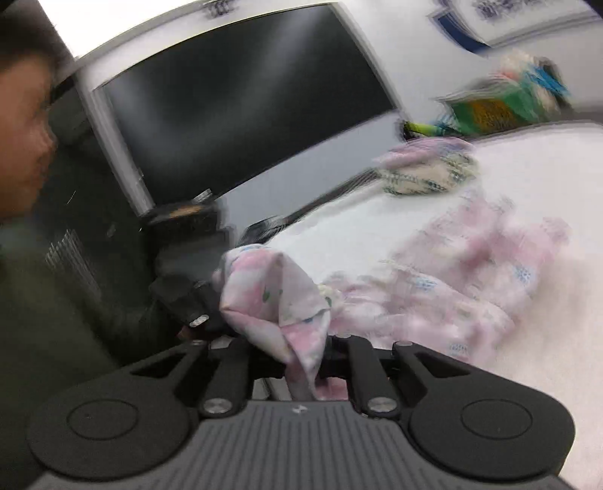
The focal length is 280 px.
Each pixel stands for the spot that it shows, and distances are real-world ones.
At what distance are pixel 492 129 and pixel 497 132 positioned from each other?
1.7 cm

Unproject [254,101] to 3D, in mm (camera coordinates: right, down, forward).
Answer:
(-387, -1248, 2003)

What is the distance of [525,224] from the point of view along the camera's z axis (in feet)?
0.744

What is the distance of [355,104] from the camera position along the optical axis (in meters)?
2.247

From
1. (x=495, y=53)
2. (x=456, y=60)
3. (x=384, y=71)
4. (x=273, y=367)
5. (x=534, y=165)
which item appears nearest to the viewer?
(x=273, y=367)

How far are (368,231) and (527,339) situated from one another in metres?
0.327

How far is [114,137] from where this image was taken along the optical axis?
6.187 feet

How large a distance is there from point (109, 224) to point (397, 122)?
9.263 feet

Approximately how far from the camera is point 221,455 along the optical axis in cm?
4.0

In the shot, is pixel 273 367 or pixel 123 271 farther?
pixel 123 271

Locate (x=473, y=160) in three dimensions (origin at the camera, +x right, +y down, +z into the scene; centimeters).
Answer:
(32.0, -17.8, 42.7)

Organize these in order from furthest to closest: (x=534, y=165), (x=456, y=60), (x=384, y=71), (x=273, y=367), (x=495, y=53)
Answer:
(x=384, y=71) → (x=456, y=60) → (x=495, y=53) → (x=534, y=165) → (x=273, y=367)

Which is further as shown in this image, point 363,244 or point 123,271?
point 123,271

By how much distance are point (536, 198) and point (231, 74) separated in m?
2.379

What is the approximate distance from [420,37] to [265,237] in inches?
112.48

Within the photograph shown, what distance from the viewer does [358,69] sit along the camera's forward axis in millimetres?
2200

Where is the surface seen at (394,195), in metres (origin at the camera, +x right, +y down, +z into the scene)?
(0.192, -0.124, 0.546)

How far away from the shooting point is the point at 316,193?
7.503 ft

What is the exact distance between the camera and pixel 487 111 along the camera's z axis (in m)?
0.563

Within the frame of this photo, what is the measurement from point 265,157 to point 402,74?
1.767 metres

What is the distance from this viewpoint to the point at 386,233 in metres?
0.396

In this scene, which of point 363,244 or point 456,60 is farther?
point 456,60

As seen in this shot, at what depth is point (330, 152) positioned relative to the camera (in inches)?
89.06
